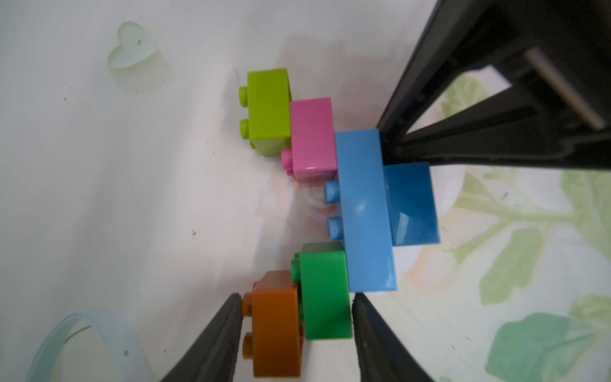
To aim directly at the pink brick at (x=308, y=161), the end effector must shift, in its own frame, up.
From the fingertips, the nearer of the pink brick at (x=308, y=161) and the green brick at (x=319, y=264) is the green brick.
